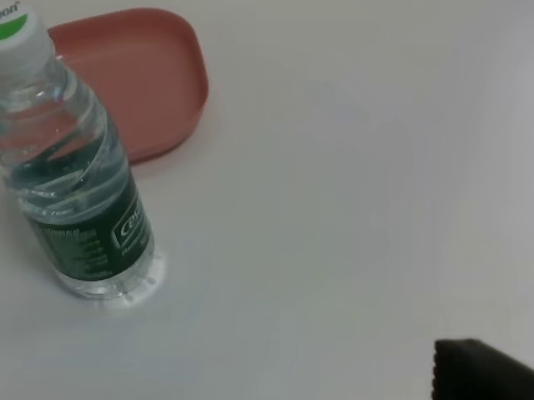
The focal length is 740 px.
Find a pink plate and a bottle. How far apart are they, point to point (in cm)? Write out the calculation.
Pink plate: at (142, 76), depth ≈ 48.1 cm
Bottle: at (65, 174), depth ≈ 30.2 cm
Offset across the image ≈ 8.7 cm
Depth offset = 48.1 − 30.2 = 17.9 cm
Straight-line distance = √(offset across the image² + depth offset²) = √(8.7² + 17.9²) = 19.9 cm
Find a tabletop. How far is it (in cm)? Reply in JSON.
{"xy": [363, 185], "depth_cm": 39.9}
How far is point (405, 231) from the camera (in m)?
0.377
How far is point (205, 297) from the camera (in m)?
0.371
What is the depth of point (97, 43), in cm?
50.0
